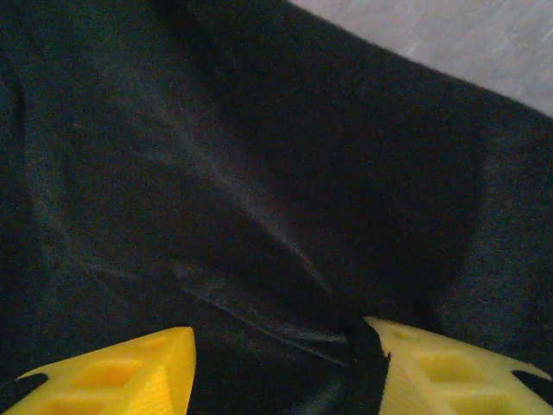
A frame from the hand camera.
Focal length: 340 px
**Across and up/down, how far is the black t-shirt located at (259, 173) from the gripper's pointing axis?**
Left 5 mm, up 39 mm

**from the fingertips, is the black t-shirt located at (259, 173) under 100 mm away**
Yes

